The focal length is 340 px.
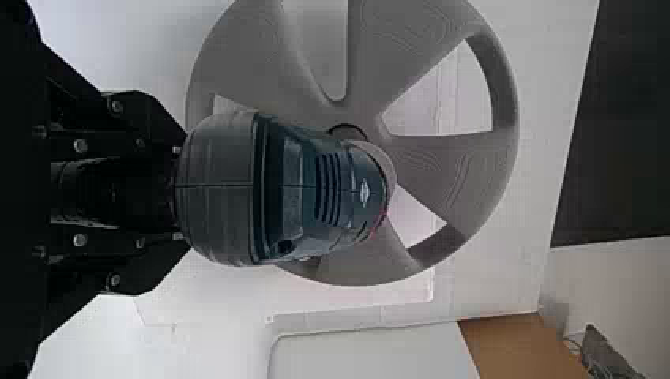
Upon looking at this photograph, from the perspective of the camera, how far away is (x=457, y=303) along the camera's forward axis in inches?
48.10

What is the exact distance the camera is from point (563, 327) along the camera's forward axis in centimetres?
140.5

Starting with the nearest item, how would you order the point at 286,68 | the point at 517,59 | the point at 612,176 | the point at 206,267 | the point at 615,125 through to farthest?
the point at 286,68 → the point at 206,267 → the point at 517,59 → the point at 615,125 → the point at 612,176

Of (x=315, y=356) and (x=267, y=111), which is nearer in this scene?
(x=267, y=111)

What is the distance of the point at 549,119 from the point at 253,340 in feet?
3.490

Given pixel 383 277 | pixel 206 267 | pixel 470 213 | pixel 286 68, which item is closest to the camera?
pixel 286 68

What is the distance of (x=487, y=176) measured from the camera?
283 millimetres

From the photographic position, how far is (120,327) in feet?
1.377

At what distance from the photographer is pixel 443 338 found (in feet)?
3.958

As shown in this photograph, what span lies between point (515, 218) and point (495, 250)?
0.415 feet

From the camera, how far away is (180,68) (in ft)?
1.113

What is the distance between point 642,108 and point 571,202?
34.4 centimetres

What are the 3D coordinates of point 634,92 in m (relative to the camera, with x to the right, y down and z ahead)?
(0.897, -0.298, 1.010)

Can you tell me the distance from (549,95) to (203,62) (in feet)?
3.216

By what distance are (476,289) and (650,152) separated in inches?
28.03

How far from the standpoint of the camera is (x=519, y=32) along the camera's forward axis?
870 millimetres

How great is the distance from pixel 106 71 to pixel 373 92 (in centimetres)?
26.8

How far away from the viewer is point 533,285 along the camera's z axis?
120.7cm

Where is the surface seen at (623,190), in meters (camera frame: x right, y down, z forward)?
(0.982, -0.006, 1.147)

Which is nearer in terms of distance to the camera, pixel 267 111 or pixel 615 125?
pixel 267 111

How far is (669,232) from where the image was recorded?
1.236 metres

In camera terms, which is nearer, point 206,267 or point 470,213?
point 470,213

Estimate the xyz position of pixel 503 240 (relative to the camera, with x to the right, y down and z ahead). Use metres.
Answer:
(0.560, 0.162, 1.124)
